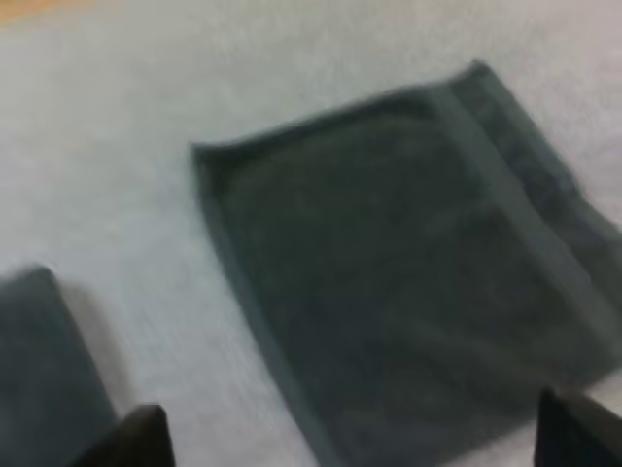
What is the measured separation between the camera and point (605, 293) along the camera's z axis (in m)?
0.45

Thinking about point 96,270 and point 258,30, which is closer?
point 96,270

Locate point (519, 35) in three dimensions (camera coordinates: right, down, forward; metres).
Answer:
(0.185, -0.196, 0.562)

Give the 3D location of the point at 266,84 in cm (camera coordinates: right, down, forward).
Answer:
(-4.9, -13.7, 51.0)

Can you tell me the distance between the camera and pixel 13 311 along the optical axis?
38.3cm

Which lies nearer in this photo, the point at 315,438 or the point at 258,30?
the point at 315,438

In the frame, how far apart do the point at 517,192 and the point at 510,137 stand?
0.177 feet

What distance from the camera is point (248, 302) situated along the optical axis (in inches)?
16.45

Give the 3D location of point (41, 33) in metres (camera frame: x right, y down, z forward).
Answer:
(-0.243, -0.182, 0.514)

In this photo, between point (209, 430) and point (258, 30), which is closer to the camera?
point (209, 430)

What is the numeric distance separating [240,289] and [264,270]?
22 millimetres

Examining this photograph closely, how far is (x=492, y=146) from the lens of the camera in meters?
0.50

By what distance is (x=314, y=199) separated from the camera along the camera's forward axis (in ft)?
1.51

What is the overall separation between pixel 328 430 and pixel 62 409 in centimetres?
16.3

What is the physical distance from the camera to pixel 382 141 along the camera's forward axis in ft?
1.61

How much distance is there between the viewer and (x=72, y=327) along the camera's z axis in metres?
0.39

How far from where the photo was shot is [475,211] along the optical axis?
0.47m

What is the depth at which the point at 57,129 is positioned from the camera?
1.543 feet

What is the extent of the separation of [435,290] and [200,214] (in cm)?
18.4

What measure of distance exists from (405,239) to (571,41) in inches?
10.99

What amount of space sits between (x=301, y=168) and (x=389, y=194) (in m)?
0.07
